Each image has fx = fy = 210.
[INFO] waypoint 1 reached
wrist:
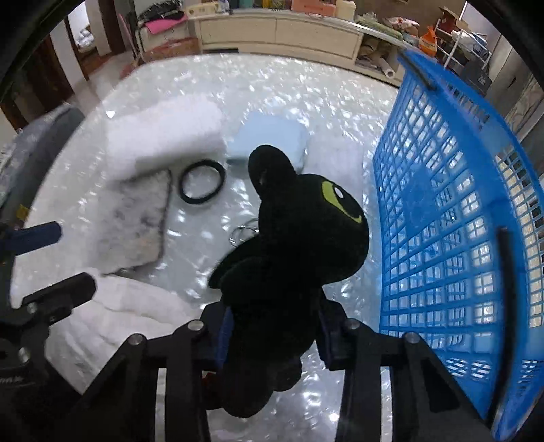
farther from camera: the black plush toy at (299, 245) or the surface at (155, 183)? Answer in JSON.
{"answer": "surface at (155, 183)"}
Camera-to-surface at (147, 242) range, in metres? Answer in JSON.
{"answer_m": 0.127}
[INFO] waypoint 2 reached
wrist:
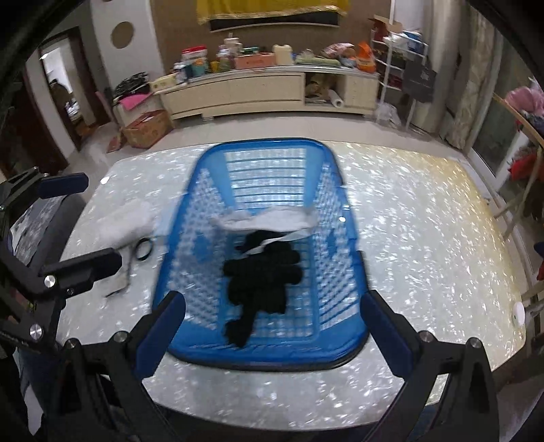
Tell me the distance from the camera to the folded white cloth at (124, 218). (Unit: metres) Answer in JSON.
{"answer_m": 0.345}
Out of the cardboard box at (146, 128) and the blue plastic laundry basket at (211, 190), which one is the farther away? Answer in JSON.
{"answer": "cardboard box"}
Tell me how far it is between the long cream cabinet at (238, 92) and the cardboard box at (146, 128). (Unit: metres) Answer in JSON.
{"answer_m": 0.769}
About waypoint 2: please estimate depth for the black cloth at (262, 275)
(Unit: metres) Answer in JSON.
{"answer_m": 0.226}
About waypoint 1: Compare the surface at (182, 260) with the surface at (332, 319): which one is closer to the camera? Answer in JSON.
{"answer": "surface at (332, 319)"}
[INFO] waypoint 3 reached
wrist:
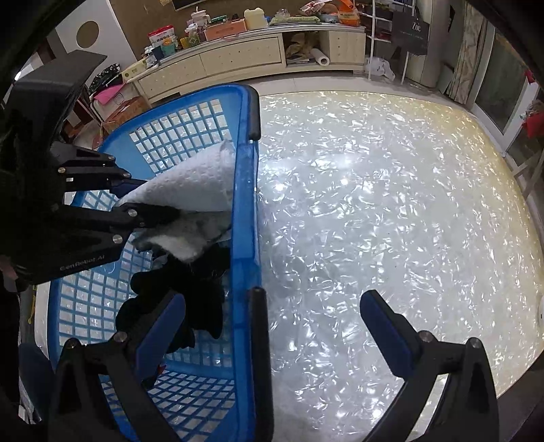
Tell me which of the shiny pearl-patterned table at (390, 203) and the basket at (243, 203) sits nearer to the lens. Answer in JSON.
{"answer": "basket"}
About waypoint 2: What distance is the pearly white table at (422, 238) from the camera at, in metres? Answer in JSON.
{"answer_m": 0.316}
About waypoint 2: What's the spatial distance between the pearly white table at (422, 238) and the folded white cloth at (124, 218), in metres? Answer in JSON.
{"answer_m": 0.582}
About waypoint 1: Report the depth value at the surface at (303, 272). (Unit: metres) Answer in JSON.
{"answer_m": 0.091}
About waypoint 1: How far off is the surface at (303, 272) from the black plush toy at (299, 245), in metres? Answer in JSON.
{"answer_m": 0.015}
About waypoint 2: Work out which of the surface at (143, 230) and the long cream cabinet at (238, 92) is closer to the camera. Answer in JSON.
{"answer": "surface at (143, 230)"}
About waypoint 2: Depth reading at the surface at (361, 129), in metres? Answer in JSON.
{"answer_m": 1.338}
